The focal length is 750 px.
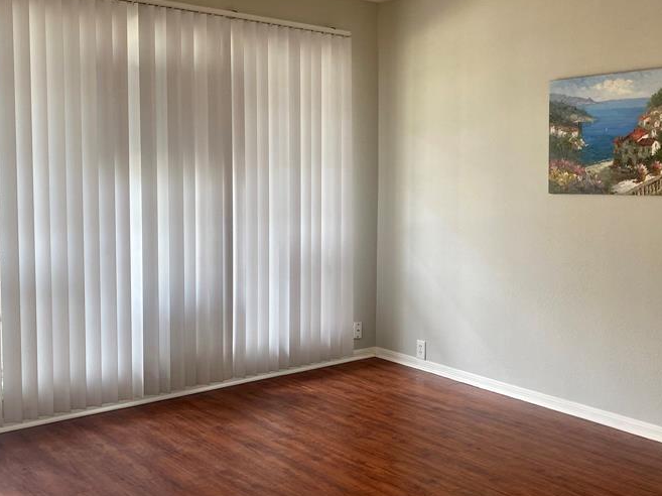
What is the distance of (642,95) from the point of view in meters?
3.97

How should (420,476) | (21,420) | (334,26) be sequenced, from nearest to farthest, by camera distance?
1. (420,476)
2. (21,420)
3. (334,26)

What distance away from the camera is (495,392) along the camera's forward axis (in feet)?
16.1

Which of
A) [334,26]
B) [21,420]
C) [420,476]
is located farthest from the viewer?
[334,26]

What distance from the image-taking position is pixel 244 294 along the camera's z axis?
5.06m

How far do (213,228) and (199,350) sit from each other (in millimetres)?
788

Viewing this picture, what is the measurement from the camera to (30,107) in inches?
163

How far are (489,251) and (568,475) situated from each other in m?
1.75

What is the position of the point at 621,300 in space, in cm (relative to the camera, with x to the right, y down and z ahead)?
(165, 30, 416)

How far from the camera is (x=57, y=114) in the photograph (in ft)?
13.9

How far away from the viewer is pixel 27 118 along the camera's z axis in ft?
13.6

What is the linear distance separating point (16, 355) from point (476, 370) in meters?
2.83

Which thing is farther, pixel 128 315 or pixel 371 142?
pixel 371 142

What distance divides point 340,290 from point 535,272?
1.54 meters

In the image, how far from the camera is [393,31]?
558cm

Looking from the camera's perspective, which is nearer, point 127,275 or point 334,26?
point 127,275

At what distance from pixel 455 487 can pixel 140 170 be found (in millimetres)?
2562

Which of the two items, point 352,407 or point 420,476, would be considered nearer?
point 420,476

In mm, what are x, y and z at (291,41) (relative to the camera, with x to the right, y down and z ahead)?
(-266, -1412, 5152)

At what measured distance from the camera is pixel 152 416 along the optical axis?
4.48m

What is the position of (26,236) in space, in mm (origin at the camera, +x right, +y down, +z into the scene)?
(-1626, -64, 4178)

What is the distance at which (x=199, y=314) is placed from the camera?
4.88 metres

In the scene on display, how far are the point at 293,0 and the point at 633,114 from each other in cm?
247
